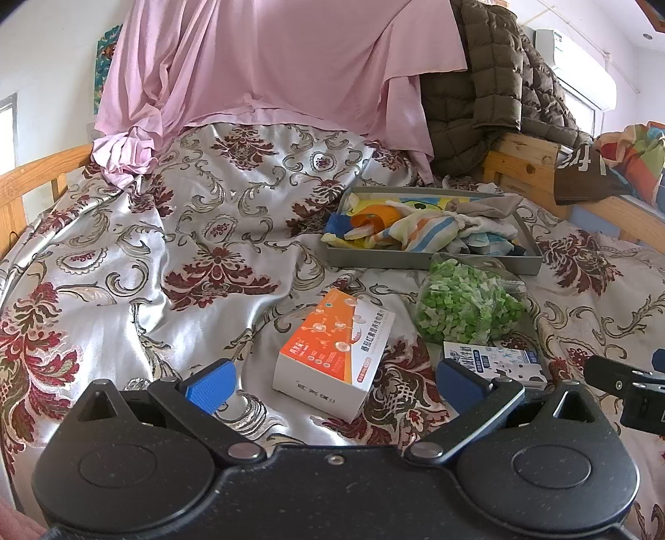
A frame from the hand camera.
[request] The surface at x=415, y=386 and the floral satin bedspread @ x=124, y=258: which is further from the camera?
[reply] floral satin bedspread @ x=124, y=258
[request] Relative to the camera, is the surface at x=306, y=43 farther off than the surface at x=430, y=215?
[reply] Yes
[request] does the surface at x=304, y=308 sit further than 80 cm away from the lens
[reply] No
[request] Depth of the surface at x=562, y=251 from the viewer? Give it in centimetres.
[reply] 42.5
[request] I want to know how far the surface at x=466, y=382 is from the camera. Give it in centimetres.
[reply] 10.2
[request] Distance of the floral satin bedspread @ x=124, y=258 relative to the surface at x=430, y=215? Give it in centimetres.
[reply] 44.3
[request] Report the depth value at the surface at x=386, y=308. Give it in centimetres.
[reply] 38.6
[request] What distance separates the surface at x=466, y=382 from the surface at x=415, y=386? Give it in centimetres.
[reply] 18.2
